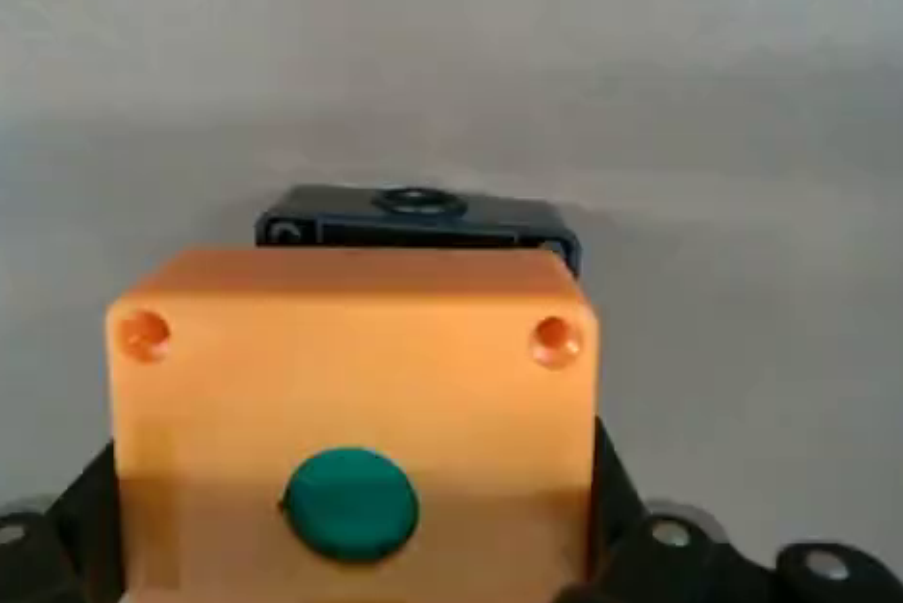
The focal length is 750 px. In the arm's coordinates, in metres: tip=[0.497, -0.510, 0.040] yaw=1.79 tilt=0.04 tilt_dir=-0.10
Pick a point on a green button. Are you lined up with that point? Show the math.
Green button: at (349, 505)
Spot straight below the gripper: (370, 434)
Offset right in the picture ≈ 0.000 m
Offset up in the picture ≈ 0.007 m, after correcting for the viewing angle (in raw pixels, the point is below the landing spot)
Picture right, in the arm's axes = (cos(yaw), sin(yaw)) = (cos(1.79), sin(1.79)) = (-0.217, 0.976)
Picture up, in the arm's axes = (-sin(yaw), cos(yaw)) = (-0.976, -0.217)
Move = offset right * picture right + offset up * picture up = 0.000 * (-0.217, 0.976) + 0.007 * (-0.976, -0.217) = (-0.007, -0.002) m
Target = tip + move = (0.497, -0.510) + (-0.007, -0.002) = (0.490, -0.512) m
Length of the move = sqrt((-0.007)^2 + (-0.002)^2) = 0.007 m
Lined up (within 0.02 m)? 0.007 < 0.02, so yes
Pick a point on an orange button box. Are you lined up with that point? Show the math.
Orange button box: at (349, 440)
Spot straight below the gripper: (370, 434)
Offset right in the picture ≈ 0.000 m
Offset up in the picture ≈ 0.018 m
Picture right, in the arm's axes = (cos(yaw), sin(yaw)) = (cos(1.79), sin(1.79)) = (-0.217, 0.976)
Picture up, in the arm's axes = (-sin(yaw), cos(yaw)) = (-0.976, -0.217)
Move = offset right * picture right + offset up * picture up = 0.000 * (-0.217, 0.976) + 0.018 * (-0.976, -0.217) = (-0.018, -0.004) m
Target = tip + move = (0.497, -0.510) + (-0.018, -0.004) = (0.479, -0.514) m
Length of the move = sqrt((-0.018)^2 + (-0.004)^2) = 0.018 m
Lined up (within 0.02 m)? 0.018 < 0.02, so yes
